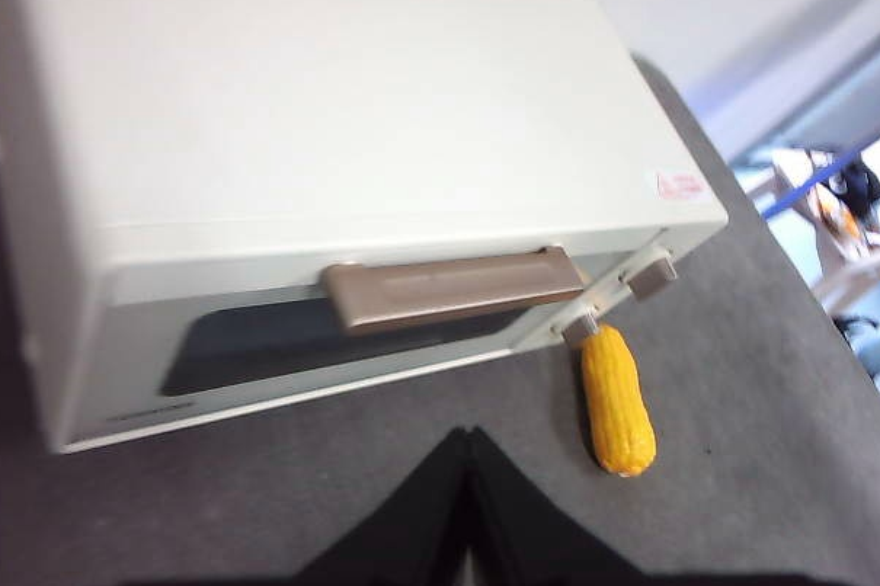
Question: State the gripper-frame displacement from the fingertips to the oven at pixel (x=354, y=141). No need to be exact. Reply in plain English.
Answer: 5 centimeters to the left, 4 centimeters up and 18 centimeters forward from the fingertips.

